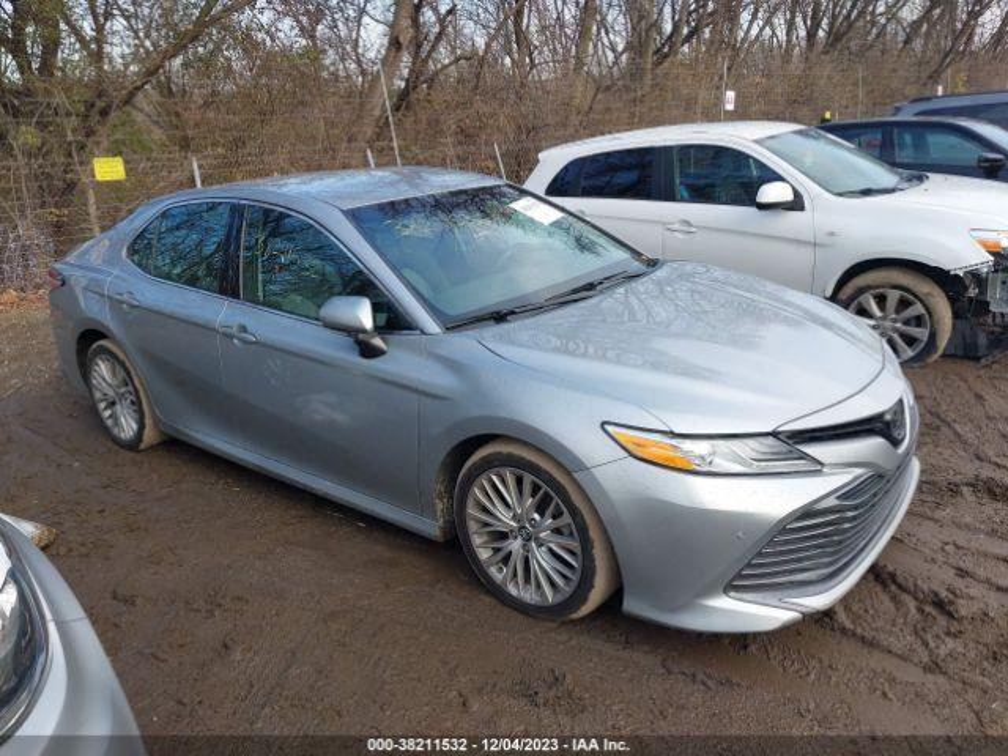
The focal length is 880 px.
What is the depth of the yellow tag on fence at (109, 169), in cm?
979.7
